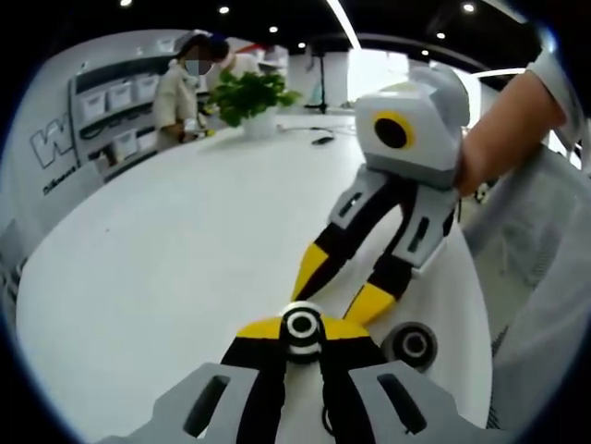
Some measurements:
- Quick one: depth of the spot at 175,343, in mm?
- About 115 mm
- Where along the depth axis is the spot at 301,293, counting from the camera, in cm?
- About 15 cm
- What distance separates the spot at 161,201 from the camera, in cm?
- About 32 cm
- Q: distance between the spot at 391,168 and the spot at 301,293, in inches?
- About 5 in
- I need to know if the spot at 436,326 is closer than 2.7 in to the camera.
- No
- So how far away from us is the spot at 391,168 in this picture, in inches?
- About 5 in
